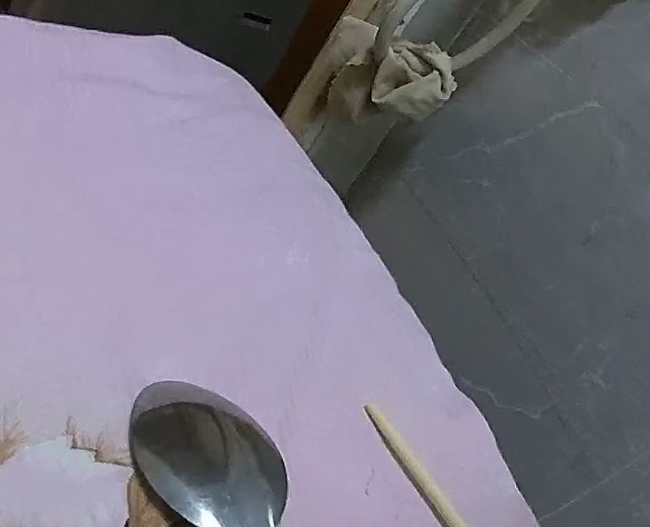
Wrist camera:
The z-distance from the camera to pixel x=332, y=271 is 23.4 centimeters.
Measured from the camera, pixel x=41, y=383 is 12.3 centimeters away.
Pixel x=170, y=225 lies at roughly 19.7 centimeters from the camera.
The camera sees pixel x=359, y=447 at a depth of 16.6 centimeters.
From the viewpoint of this photo, pixel x=459, y=354 is 73.2 centimeters away.
Pixel x=576, y=354 sits 59.7 centimeters from the camera.
The distance from the camera to pixel x=525, y=521 is 18.5 centimeters.
